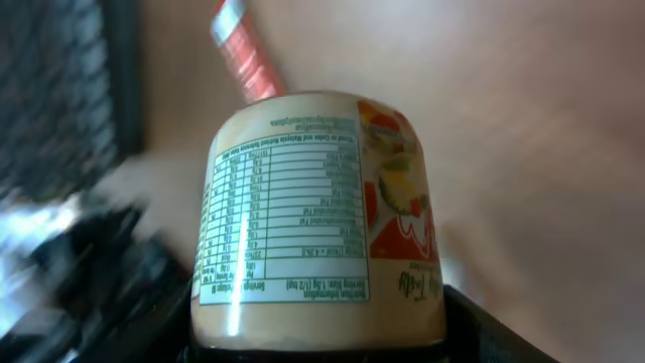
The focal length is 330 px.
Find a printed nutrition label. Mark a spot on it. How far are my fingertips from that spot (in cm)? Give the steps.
Where the fingertips would meet: at (318, 300), depth ≈ 9.5 cm
Printed nutrition label: at (317, 211), depth ≈ 7.0 cm
Ahead = object depth - fingertip depth = 7.0 - 9.5 = -2.5 cm
Right of the fingertips ≈ 0.0 cm
Down from the fingertips ≈ -2.8 cm
Straight-line distance = √(ahead² + right² + down²) = √((-2.5)² + 0.0² + (-2.8)²) = 3.8 cm
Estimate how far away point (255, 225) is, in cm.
7.1
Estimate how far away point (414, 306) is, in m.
0.069
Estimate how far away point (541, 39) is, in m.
0.136
